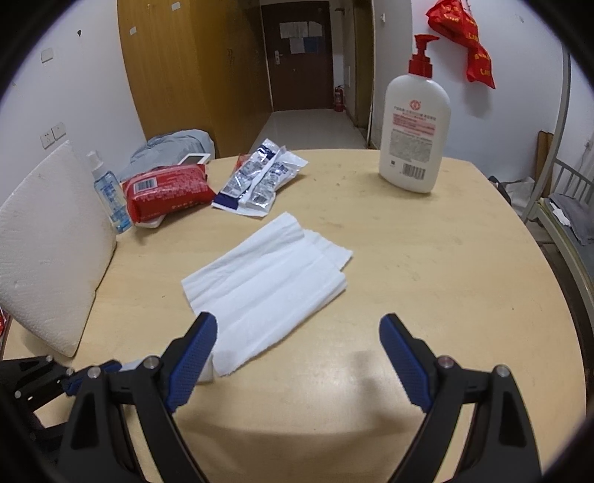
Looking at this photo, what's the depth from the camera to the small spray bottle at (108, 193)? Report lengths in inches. 8.8 inches.
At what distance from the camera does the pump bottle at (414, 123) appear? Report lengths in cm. 19.6 centimetres.
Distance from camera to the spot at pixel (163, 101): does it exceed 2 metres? No.
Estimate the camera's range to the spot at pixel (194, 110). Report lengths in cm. 120.4 centimetres.
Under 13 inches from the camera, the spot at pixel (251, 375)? Yes.
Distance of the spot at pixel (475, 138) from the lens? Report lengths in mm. 1073 millimetres.
